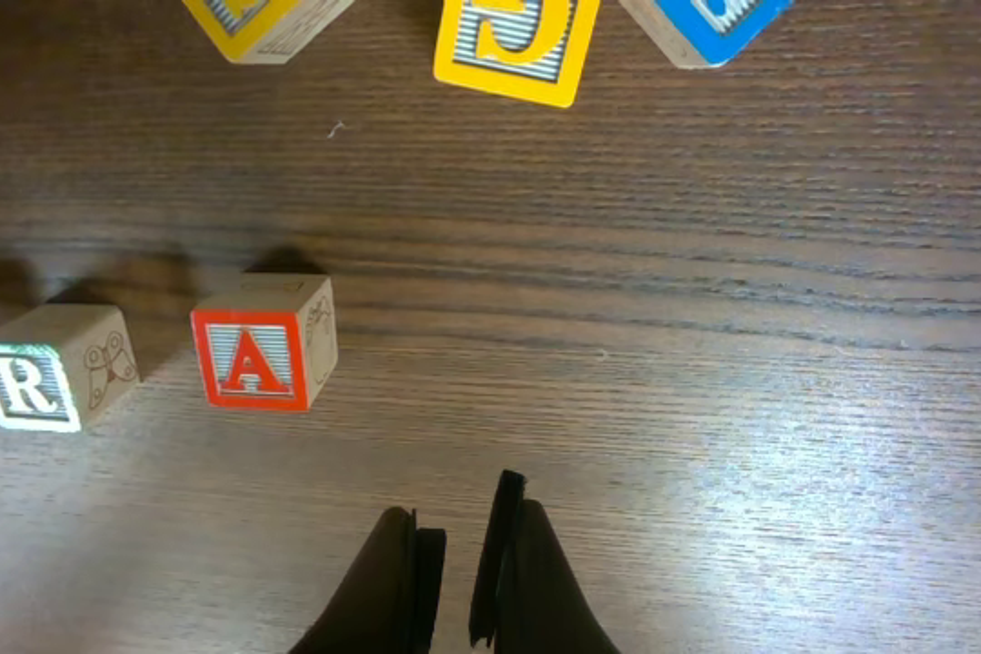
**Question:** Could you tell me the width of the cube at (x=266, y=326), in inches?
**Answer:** 1.6 in

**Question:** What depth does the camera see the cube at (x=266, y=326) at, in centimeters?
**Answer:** 15.4 cm

